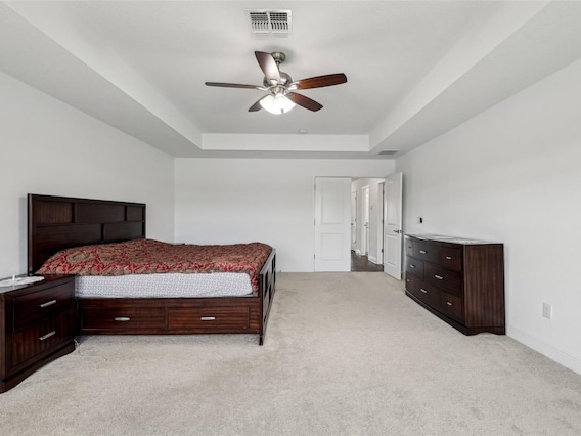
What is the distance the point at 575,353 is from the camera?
2.07 meters

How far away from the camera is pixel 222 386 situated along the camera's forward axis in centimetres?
192

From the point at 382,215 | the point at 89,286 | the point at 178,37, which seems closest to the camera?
the point at 178,37

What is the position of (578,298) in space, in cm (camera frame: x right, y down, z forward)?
(218, 61, 205)

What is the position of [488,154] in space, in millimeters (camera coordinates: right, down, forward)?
(2167, -698, 2970)

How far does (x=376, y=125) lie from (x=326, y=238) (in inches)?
94.8

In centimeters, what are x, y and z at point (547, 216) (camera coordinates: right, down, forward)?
(217, -1, 228)

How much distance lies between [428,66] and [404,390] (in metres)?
2.74

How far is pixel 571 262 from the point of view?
209cm

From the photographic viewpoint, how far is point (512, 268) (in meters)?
2.62

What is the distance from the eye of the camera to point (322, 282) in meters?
4.76

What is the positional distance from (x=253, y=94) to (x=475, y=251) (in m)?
2.96

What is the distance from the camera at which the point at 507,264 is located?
2.68 metres

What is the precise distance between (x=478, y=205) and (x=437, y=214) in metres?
0.90

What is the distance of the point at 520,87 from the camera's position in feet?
8.00

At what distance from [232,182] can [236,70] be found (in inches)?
120

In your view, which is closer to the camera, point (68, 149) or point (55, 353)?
point (55, 353)

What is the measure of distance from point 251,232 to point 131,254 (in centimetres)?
260

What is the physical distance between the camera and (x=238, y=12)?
1.91 meters

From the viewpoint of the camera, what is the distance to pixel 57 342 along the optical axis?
2.28m

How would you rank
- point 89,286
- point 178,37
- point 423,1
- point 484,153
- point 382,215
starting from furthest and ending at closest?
point 382,215 → point 484,153 → point 89,286 → point 178,37 → point 423,1

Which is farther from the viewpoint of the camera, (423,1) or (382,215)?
(382,215)

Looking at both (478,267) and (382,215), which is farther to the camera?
(382,215)
